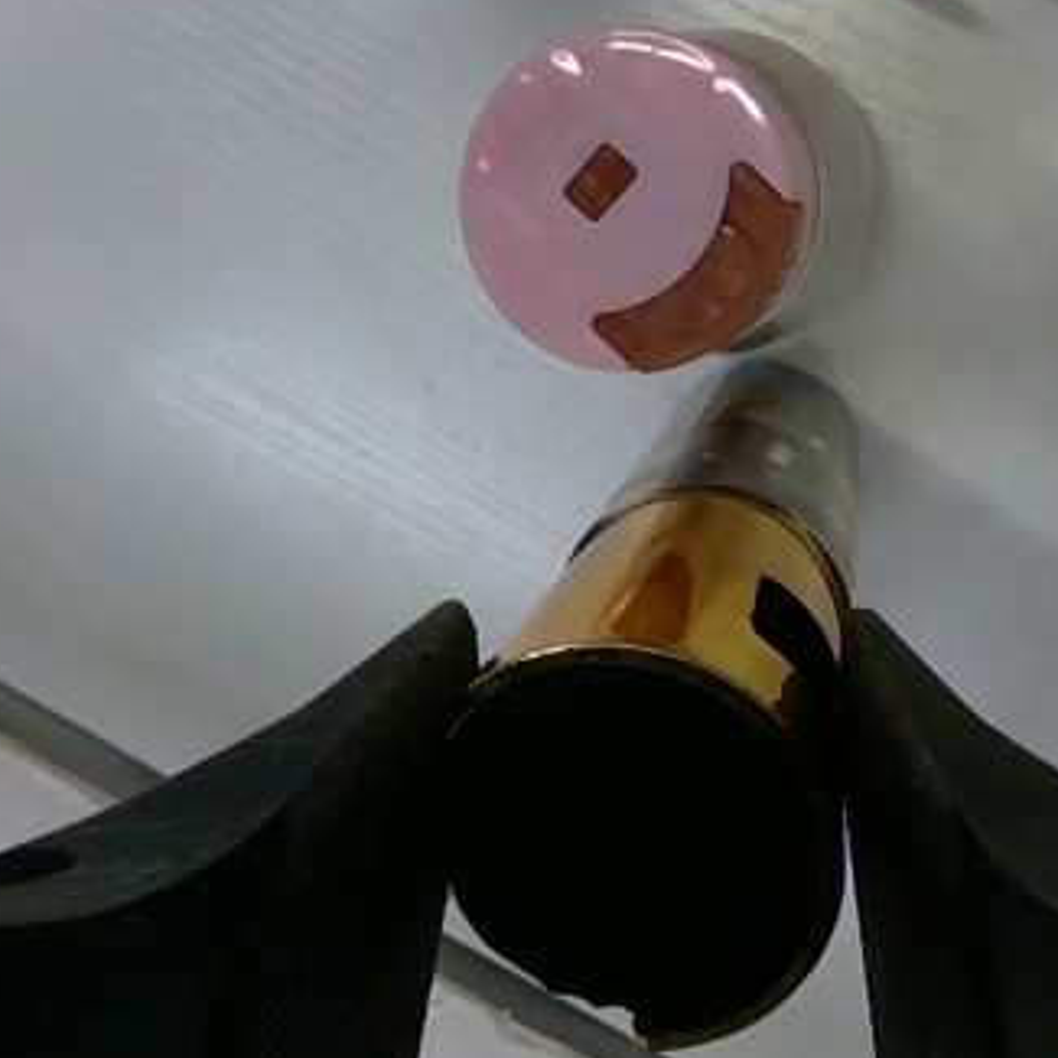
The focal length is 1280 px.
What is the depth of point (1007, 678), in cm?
28.6
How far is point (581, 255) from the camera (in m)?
0.17
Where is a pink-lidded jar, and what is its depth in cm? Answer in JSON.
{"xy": [665, 187], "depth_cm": 16.9}
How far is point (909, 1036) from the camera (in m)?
0.09
